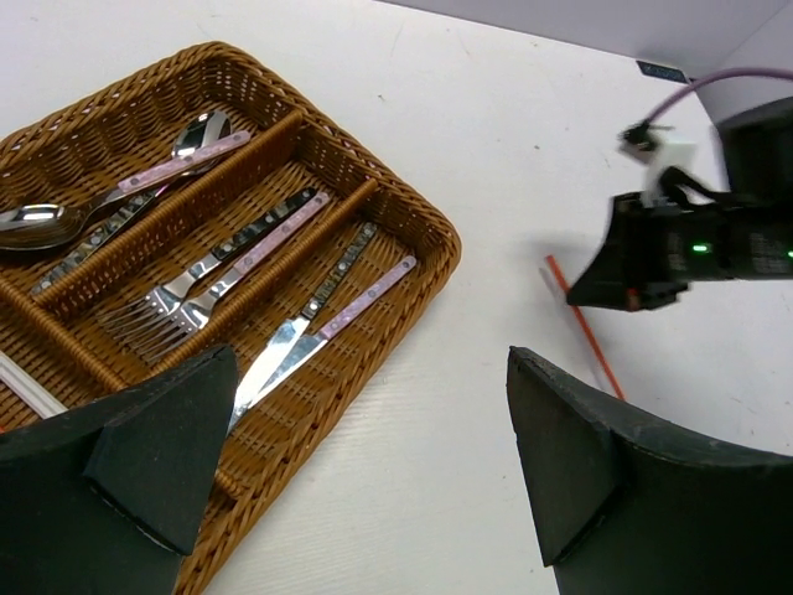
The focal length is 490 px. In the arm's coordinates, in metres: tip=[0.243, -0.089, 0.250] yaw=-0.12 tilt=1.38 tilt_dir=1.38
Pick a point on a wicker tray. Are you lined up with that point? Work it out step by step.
Wicker tray: at (428, 242)
Where the gripper would land, going straight down: (276, 456)
Gap right in the image ≈ 0.116 m
Gap up in the image ≈ 0.196 m
Image right, in the arm's axes = (cos(yaw), sin(yaw)) = (cos(-0.12), sin(-0.12)) = (0.993, -0.120)
Image up, in the arm's axes = (-sin(yaw), cos(yaw)) = (0.120, 0.993)
Move = gap right * image right + gap up * image up = 0.116 * (0.993, -0.120) + 0.196 * (0.120, 0.993) = (0.139, 0.181) m
Target = tip + move = (0.243, -0.089) + (0.139, 0.181) = (0.382, 0.092) m
Length of the move = sqrt(0.139^2 + 0.181^2) = 0.228 m
Lined up (within 0.02 m)? 0.228 >= 0.02, so no
